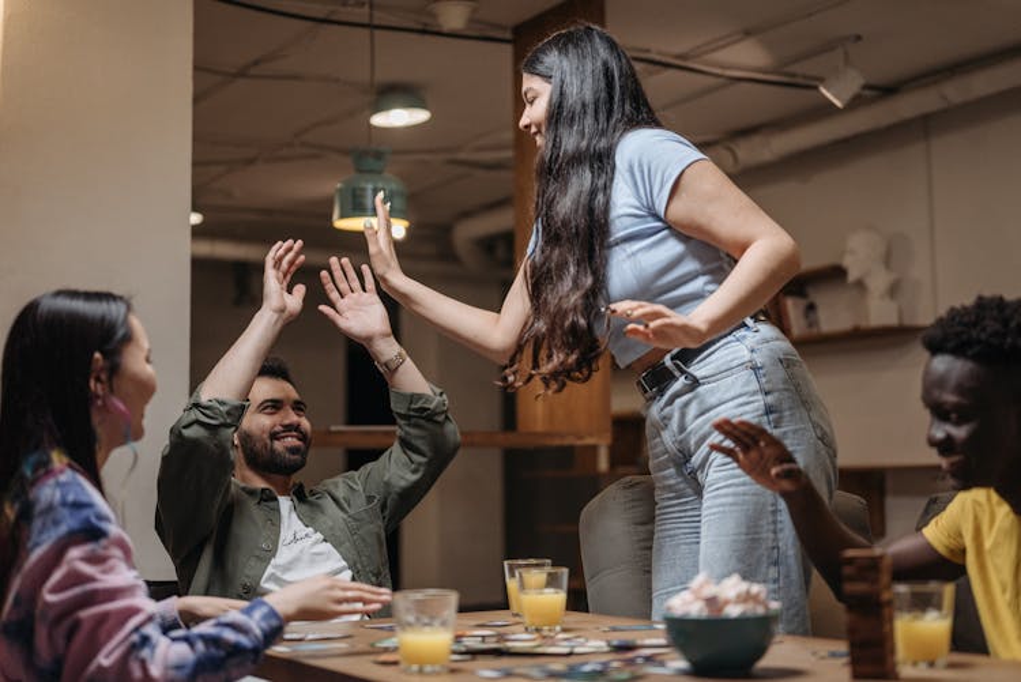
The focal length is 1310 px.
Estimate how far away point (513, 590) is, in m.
2.020
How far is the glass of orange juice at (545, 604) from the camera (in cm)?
183.9
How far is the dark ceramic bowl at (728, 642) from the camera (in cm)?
138.0
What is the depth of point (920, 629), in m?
1.396
